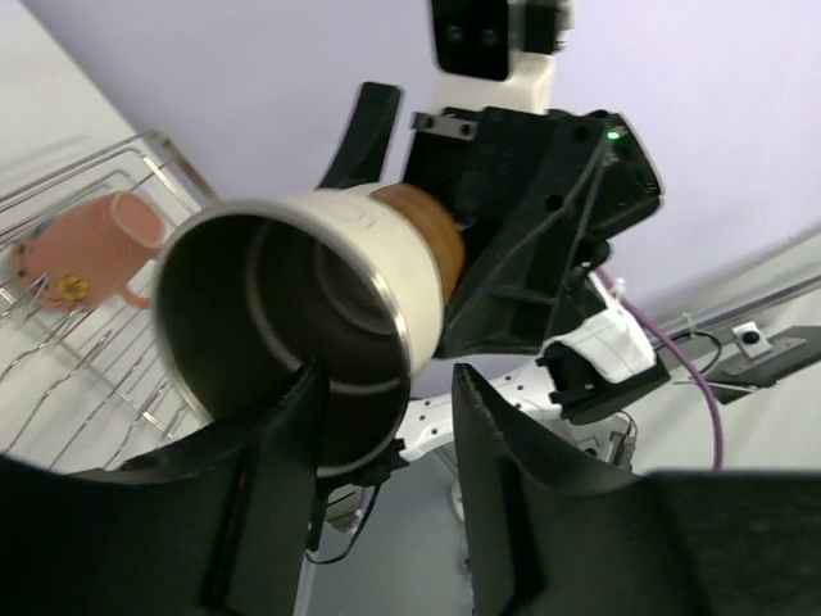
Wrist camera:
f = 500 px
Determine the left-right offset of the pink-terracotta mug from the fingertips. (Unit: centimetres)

25.3 to the left

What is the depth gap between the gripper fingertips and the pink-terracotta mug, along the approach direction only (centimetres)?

20.0

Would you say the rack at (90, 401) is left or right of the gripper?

left

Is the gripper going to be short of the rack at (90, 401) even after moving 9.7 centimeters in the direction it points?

yes

